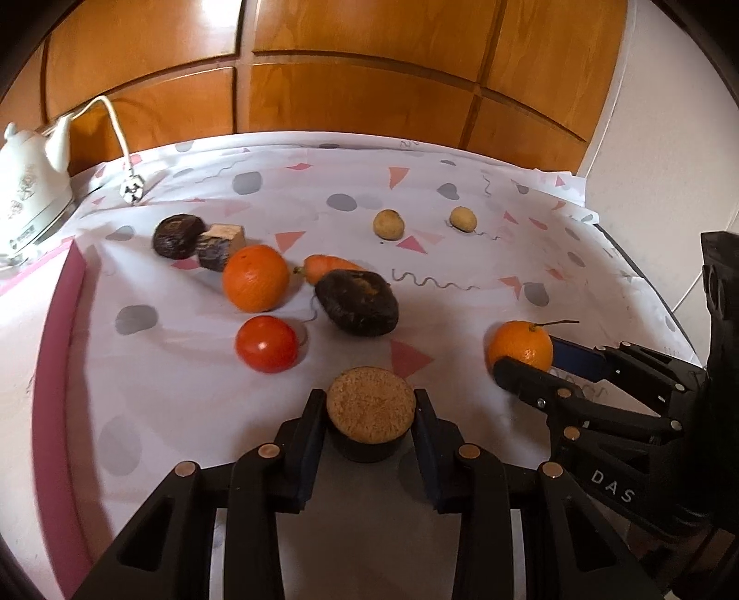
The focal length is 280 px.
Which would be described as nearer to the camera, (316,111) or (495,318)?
(495,318)

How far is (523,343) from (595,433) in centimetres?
7.2

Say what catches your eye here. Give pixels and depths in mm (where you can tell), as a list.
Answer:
- dark stub (370, 411): 103 mm
- bench (462, 295): 202 mm
- carrot (330, 267)
- pink board (60, 369)
- tomato (267, 344): 121 mm

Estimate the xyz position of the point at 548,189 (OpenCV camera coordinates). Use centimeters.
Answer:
(36.8, -26.8, 44.2)

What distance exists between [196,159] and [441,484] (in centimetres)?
44.1

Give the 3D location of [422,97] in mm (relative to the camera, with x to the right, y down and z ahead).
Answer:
(90, -366, 347)

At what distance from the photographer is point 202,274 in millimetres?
168

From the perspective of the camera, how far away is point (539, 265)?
26.0 cm

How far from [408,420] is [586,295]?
27.3 cm

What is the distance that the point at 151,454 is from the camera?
91 millimetres

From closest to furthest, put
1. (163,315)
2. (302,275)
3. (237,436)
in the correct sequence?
(237,436)
(163,315)
(302,275)

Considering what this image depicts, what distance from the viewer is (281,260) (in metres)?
0.151

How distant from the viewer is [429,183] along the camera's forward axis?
304 mm

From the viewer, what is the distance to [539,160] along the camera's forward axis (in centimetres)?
47.2

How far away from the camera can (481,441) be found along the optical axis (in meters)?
0.127

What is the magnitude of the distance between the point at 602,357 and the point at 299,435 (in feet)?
0.537

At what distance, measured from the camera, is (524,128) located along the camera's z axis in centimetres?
40.9

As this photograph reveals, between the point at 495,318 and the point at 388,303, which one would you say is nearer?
the point at 388,303
